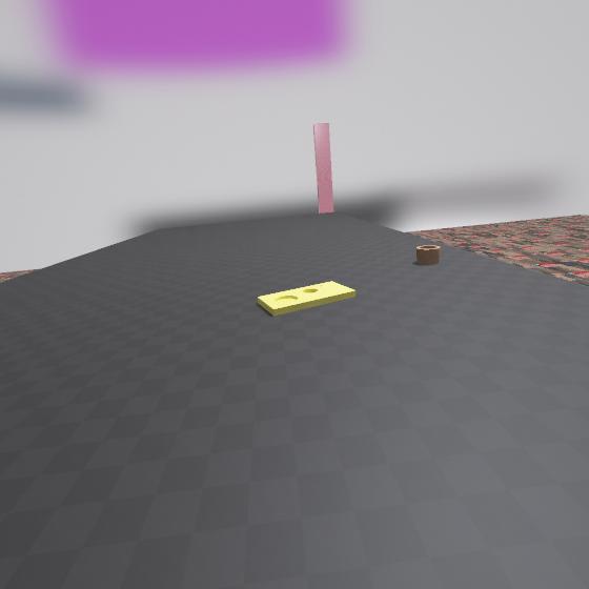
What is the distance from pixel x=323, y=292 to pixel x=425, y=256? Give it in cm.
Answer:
20.7
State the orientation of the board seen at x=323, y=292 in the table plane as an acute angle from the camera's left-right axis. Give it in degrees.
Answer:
24
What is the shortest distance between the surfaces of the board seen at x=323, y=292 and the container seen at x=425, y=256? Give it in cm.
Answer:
16.6
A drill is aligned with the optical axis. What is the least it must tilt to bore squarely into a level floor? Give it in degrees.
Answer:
73
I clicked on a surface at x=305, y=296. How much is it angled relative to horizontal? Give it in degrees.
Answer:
6
